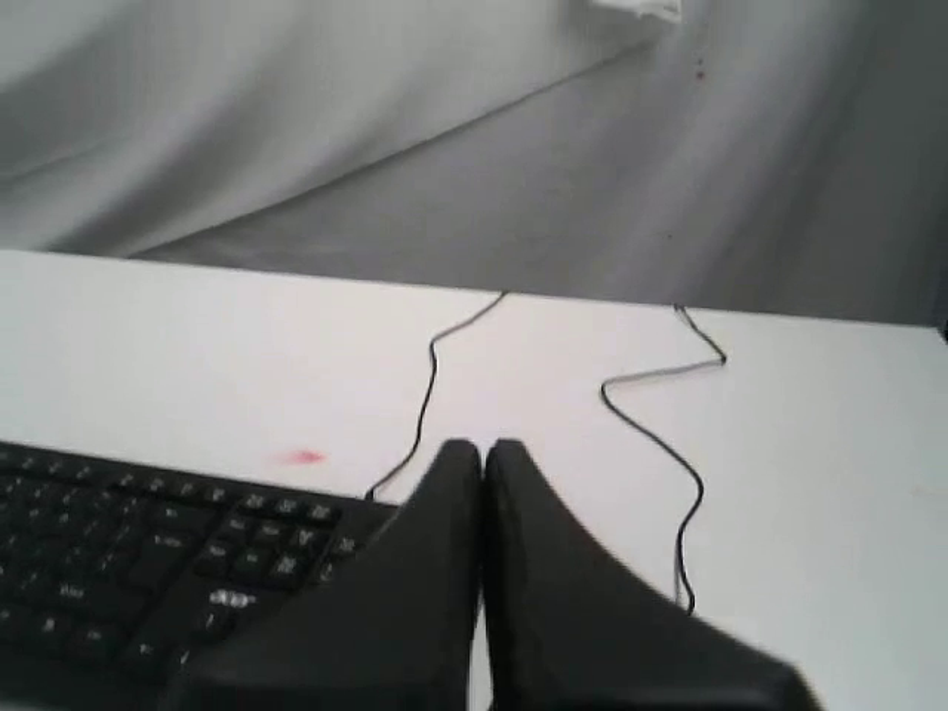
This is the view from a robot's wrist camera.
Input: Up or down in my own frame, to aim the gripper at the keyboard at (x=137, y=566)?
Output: down
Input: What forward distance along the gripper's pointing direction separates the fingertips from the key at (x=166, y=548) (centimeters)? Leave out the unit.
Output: 20.0
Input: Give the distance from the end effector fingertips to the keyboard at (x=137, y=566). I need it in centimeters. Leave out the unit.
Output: 29.1
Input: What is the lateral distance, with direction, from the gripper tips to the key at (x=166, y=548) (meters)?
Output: left: 0.149
